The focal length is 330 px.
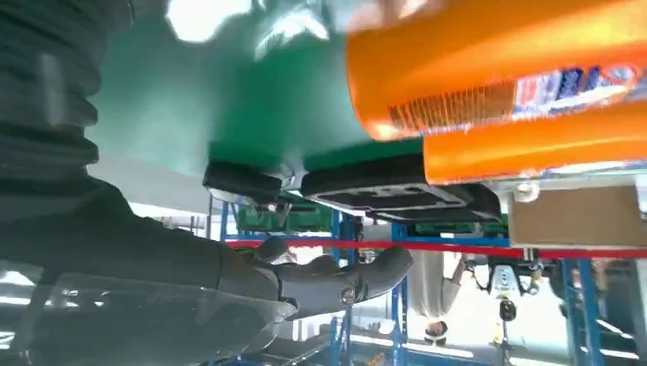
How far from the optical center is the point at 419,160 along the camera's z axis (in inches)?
19.15
